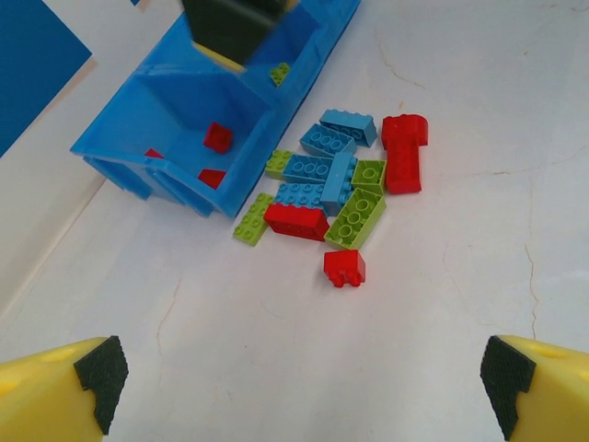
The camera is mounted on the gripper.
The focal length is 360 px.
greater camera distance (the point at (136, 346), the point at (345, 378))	the point at (136, 346)
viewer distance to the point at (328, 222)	389 millimetres
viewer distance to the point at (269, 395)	319 millimetres
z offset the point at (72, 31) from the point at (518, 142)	214 millimetres
